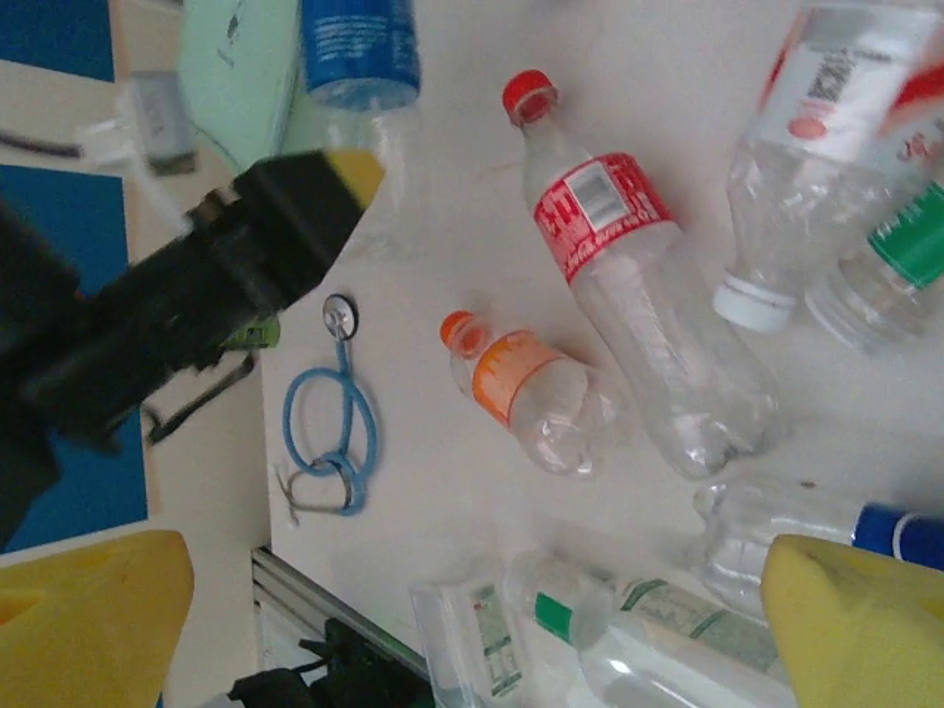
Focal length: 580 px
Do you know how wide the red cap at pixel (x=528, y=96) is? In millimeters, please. 30
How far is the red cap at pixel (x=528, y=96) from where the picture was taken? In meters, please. 0.329
